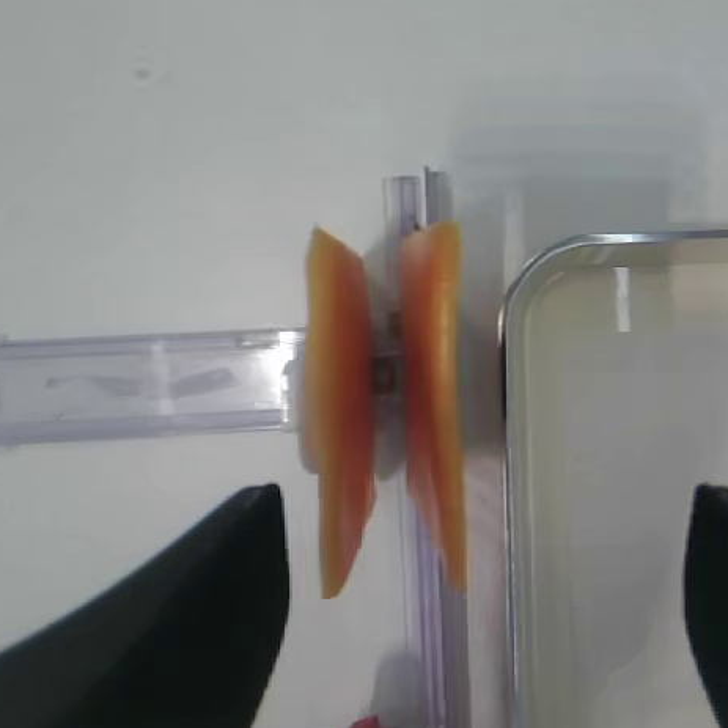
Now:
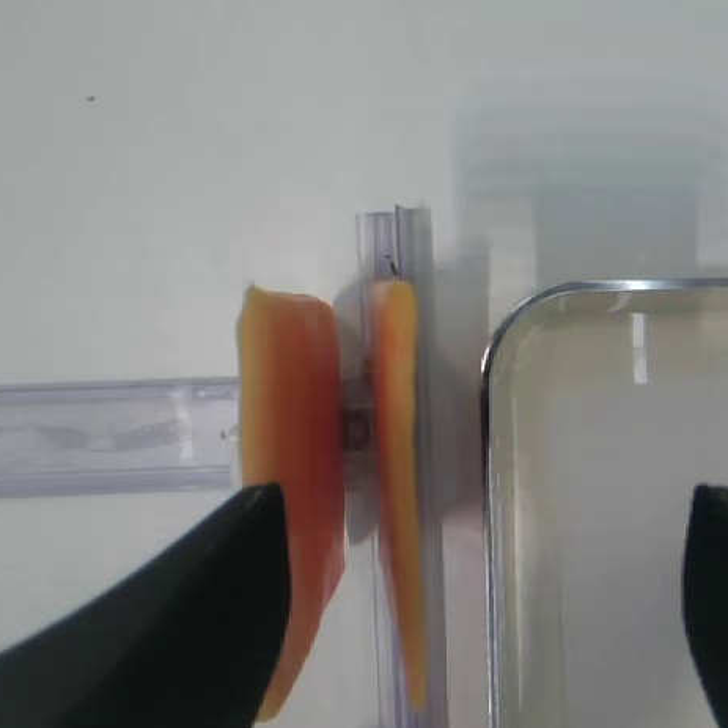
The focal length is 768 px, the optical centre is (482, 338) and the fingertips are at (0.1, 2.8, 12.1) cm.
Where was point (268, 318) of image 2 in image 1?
[331, 259]
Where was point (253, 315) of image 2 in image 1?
[320, 254]
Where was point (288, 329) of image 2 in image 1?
[343, 273]
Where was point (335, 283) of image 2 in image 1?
[364, 242]
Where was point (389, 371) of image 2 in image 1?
[432, 311]
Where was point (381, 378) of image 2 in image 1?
[418, 321]
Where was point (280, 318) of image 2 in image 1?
[339, 261]
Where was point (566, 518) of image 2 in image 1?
[573, 457]
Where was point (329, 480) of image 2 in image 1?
[366, 419]
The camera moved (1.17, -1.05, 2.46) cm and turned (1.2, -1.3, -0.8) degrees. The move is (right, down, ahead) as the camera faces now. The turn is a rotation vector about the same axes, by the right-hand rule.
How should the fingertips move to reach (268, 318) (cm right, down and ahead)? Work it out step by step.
Same point in image 1: (331, 259)
Lens distortion: small
Corrected for the turn = (331, 259) rotated by (-1.2, 1.3, 0.8) degrees = (350, 274)
Parallax in x = 350 - 268 = 82 px
Pixels from centre = 350 - 482 = -132 px
Depth = (focal length * move right - pixels from centre * move ahead) / parallax = (768 * 1.17 - (-132) * 2.46) / 82 = (898.56 - (-324.72)) / 82 = 1223.28 / 82 = 14.9 cm
Right of the camera = (x - centre x) * depth / focal length = (268 - 482) * 14.9 / 768 = -4.2 cm
Down from the camera = (y - centre y) * depth / focal length = (318 - 338) * 14.9 / 768 = -0.4 cm
From the fingertips = (right, down, depth) - fingertips = (-4.2, -0.4, 14.9) - (0.1, 2.8, 12.1) = (-4.3, -3.2, 2.8) cm
Between the fingers? no
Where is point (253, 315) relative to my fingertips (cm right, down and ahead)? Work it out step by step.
Same point in image 1: (320, 254)
Lens distortion: small
Corrected for the turn = (320, 254) rotated by (-1.2, 1.3, 0.8) degrees = (340, 268)
Parallax in x = 340 - 253 = 87 px
Pixels from centre = 340 - 482 = -142 px
Depth = (focal length * move right - pixels from centre * move ahead) / parallax = (768 * 1.17 - (-142) * 2.46) / 87 = (898.56 - (-349.32)) / 87 = 1247.88 / 87 = 14.3 cm
Right of the camera = (x - centre x) * depth / focal length = (253 - 482) * 14.3 / 768 = -4.3 cm
Down from the camera = (y - centre y) * depth / focal length = (315 - 338) * 14.3 / 768 = -0.4 cm
From the fingertips = (right, down, depth) - fingertips = (-4.3, -0.4, 14.3) - (0.1, 2.8, 12.1) = (-4.4, -3.2, 2.2) cm
Between the fingers? no
